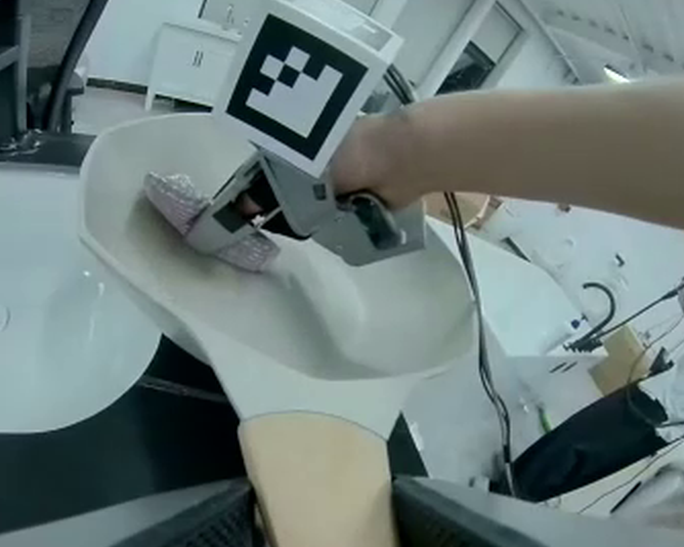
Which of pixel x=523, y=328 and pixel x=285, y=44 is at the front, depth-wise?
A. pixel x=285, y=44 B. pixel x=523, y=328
A
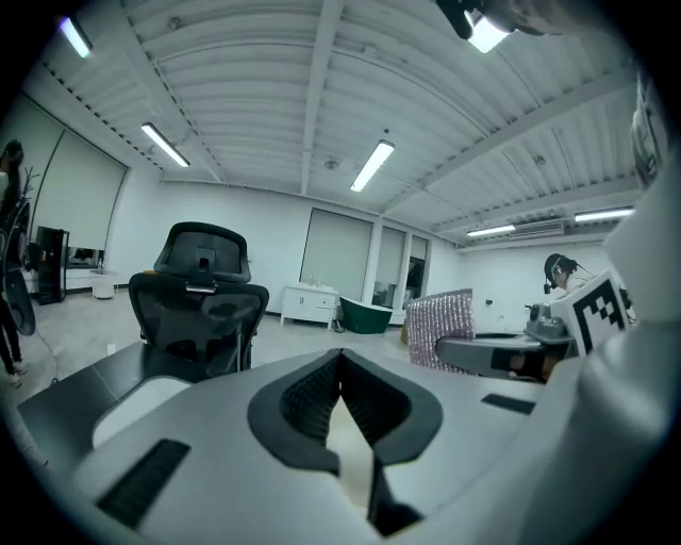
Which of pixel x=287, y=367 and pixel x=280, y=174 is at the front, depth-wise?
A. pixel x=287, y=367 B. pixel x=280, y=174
A
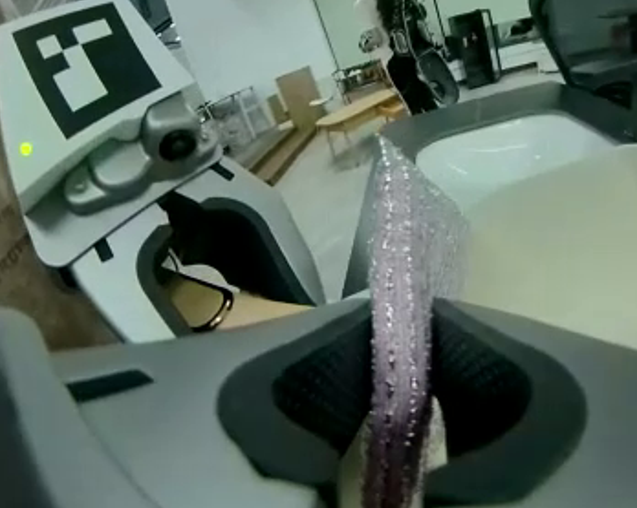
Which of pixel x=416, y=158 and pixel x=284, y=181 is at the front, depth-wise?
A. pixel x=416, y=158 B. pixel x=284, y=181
A
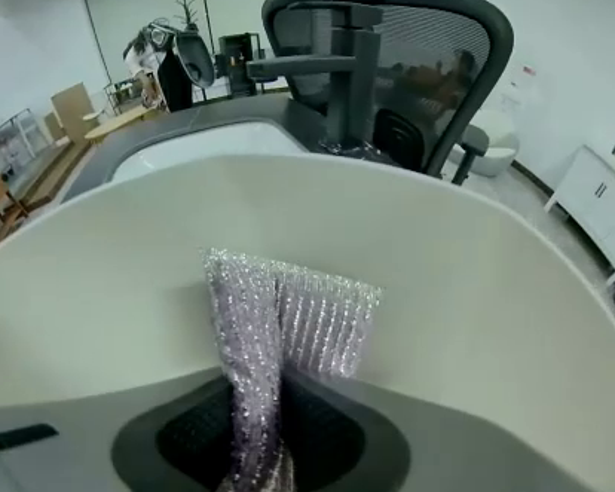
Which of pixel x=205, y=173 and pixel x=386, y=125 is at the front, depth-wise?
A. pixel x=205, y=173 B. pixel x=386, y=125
A
